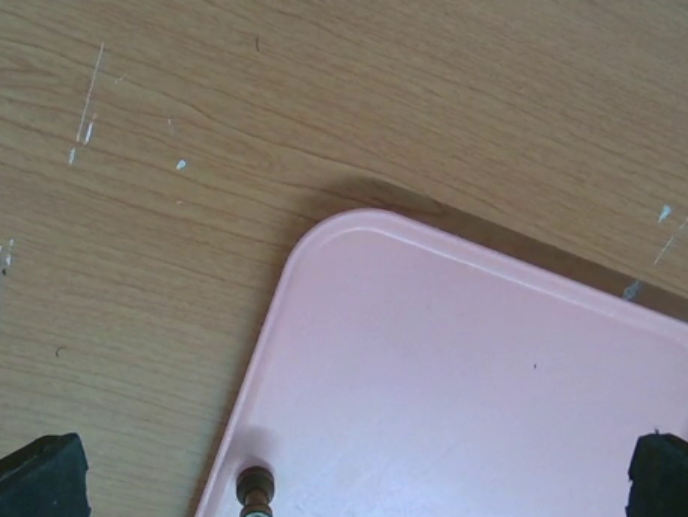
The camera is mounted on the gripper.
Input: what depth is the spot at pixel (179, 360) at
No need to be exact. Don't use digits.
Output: Twenty-four centimetres.
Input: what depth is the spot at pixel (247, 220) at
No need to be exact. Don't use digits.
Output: Twenty-four centimetres.
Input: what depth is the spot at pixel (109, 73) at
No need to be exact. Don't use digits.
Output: Twenty-two centimetres.
